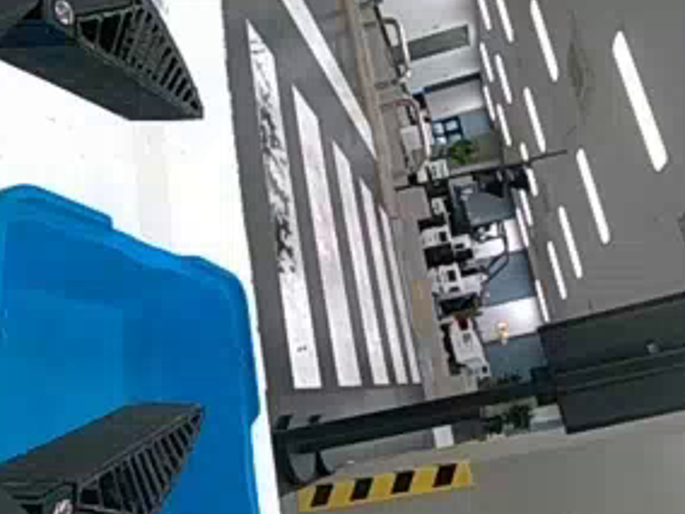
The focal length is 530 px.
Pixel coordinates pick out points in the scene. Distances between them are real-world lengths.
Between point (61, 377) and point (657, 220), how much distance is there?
5.136m

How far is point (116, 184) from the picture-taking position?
457mm

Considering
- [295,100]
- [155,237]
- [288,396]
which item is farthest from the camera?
[295,100]

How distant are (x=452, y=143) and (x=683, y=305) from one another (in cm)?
776.9

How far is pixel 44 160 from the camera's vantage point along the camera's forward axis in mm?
387

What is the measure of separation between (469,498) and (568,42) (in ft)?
17.802

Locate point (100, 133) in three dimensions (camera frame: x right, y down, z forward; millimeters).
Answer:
(-200, -102, 454)

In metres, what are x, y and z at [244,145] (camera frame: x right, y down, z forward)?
(-0.494, -0.572, 2.753)

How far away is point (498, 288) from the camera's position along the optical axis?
35.765 feet

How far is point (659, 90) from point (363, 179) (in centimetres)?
296.7

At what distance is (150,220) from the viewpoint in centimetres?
49.2

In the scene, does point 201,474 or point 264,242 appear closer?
point 201,474

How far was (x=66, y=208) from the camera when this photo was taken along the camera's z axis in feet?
0.939

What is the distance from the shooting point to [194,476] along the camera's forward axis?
41.2 cm

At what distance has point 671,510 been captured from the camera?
193.1 centimetres

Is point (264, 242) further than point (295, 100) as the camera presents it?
No

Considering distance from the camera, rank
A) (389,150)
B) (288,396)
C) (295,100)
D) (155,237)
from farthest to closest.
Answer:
1. (389,150)
2. (295,100)
3. (288,396)
4. (155,237)

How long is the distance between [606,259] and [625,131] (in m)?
2.054

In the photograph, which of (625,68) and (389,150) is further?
(389,150)

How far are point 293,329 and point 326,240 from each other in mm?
1098

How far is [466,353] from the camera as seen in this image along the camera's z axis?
30.409ft

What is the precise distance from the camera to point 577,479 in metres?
2.059

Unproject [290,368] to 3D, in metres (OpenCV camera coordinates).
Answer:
(-0.254, 0.559, 2.676)
